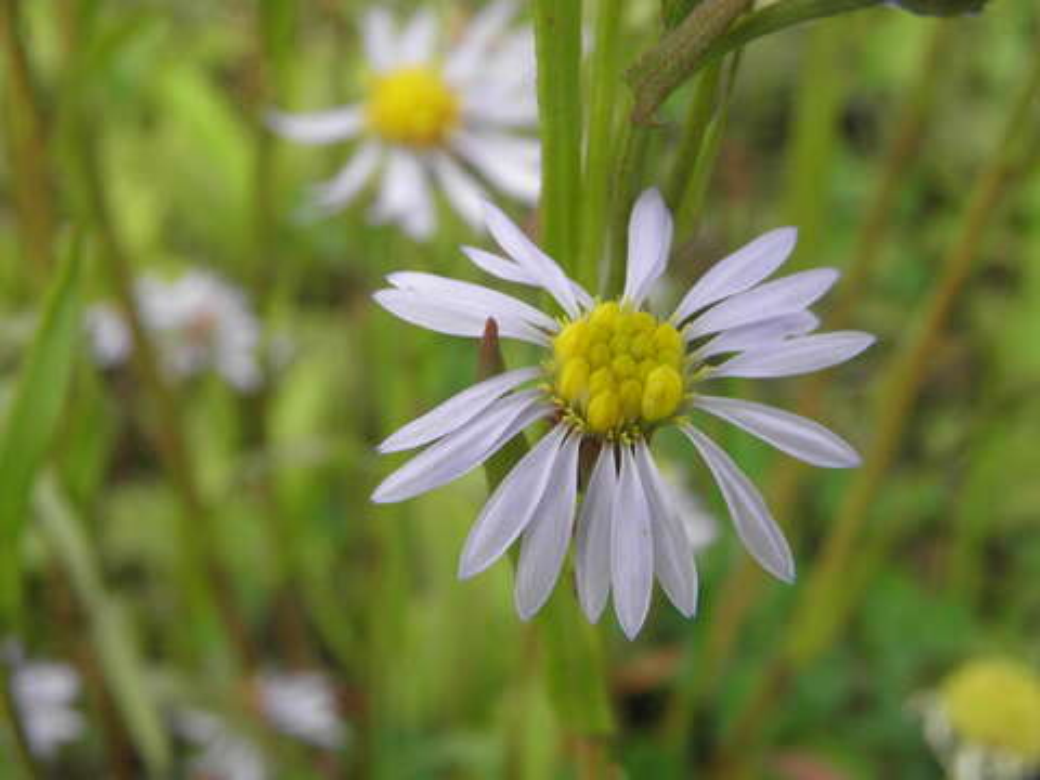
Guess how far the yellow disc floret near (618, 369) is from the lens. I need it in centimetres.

10.5 centimetres

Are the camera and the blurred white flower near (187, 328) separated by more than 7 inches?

yes

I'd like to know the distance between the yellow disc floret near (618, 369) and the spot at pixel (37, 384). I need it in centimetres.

5.2 centimetres

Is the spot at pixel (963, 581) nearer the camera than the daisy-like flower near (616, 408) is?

no

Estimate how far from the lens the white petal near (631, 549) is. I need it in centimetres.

9.8 centimetres

